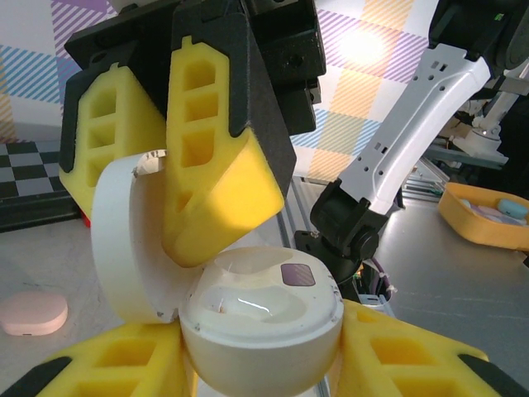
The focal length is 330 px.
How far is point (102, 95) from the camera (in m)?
0.10
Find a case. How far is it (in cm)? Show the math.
Pixel: (260, 310)
Edge pixels: (93, 201), (328, 368)
Size in pixels = √((328 − 93)² + (368 − 201)²) = 288 px
Actual size ≈ 6.1 cm
Distance from the camera = focal length × actual size / size in pixels = 330 × 6.1 / 288 = 7.0 cm
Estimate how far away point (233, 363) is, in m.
0.06
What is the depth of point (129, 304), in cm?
6.5
